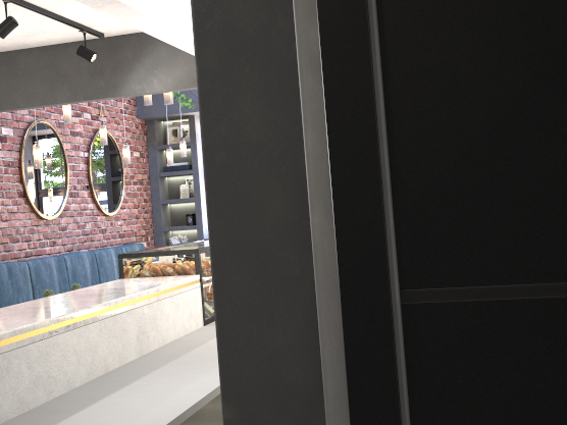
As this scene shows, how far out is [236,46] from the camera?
1053 mm

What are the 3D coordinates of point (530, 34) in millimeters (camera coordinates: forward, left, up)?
(968, -257, 187)

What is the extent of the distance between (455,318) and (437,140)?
0.63 ft

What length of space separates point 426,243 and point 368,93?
6.8 inches

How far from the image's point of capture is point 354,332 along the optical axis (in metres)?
1.00

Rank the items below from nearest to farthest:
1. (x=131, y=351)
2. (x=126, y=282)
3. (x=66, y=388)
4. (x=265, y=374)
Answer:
(x=265, y=374), (x=66, y=388), (x=131, y=351), (x=126, y=282)

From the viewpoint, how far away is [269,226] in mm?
1050

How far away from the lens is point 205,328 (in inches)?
202

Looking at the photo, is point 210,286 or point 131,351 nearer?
point 131,351

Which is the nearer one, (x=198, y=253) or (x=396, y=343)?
(x=396, y=343)

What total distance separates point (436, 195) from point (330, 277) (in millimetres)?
145

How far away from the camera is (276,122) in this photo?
104 cm

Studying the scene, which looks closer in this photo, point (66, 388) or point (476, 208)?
point (476, 208)

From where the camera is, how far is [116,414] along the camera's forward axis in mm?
3041

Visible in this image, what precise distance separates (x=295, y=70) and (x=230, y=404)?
0.40m

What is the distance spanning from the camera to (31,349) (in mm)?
3231

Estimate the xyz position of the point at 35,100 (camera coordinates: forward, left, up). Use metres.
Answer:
(7.41, 2.08, 0.94)

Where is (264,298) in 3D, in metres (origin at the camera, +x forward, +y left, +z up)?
(1.05, 0.02, -0.10)

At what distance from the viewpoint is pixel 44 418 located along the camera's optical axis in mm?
3042

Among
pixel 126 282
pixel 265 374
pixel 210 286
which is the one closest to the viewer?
pixel 265 374

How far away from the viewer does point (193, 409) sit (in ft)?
10.2

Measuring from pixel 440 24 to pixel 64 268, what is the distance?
32.3 feet

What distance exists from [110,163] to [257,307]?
11554 mm
